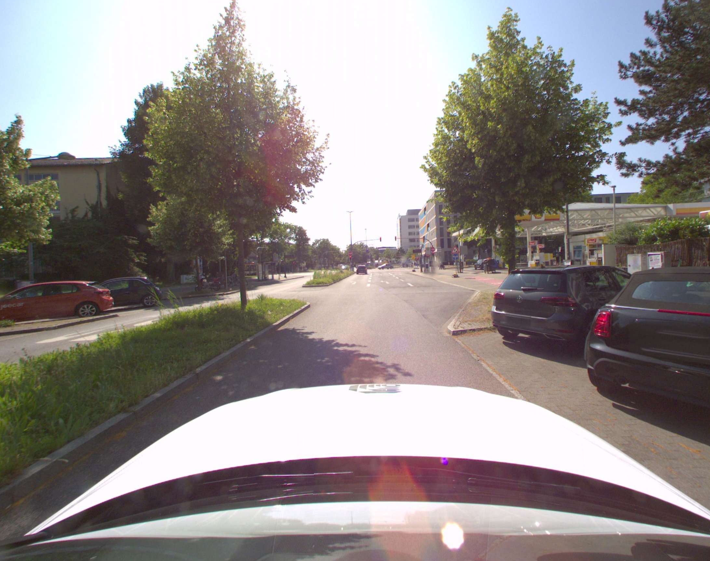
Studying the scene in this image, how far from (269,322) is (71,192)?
123 feet

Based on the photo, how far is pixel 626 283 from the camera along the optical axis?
3404 mm

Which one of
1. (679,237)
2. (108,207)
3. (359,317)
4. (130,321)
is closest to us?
(359,317)

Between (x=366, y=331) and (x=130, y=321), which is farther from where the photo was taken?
(x=130, y=321)

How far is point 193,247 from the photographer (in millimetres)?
20307

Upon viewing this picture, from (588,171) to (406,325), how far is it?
579 cm

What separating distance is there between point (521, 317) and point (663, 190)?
37.2 ft

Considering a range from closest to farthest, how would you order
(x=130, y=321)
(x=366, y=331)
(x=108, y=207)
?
(x=366, y=331) < (x=130, y=321) < (x=108, y=207)

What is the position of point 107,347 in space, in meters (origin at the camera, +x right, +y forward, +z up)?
(-4.01, 5.43, -1.07)

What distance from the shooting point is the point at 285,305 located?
10.9 meters

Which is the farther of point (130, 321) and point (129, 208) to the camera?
point (129, 208)

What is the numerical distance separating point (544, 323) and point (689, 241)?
12431mm

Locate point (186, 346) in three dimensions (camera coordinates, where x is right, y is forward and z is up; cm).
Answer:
(-277, 545, -108)

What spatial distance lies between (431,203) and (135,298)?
44.9ft

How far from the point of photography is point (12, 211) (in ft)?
33.4

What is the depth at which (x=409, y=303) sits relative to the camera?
12338mm

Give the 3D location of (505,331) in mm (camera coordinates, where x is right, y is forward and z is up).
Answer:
(3047, 6240, -995)

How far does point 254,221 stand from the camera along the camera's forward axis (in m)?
9.78

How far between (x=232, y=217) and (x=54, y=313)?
721 cm

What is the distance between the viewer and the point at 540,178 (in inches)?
295

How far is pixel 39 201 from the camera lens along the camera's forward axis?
9.84 meters

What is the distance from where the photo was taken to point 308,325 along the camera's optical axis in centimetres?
819

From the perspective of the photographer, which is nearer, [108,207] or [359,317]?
[359,317]
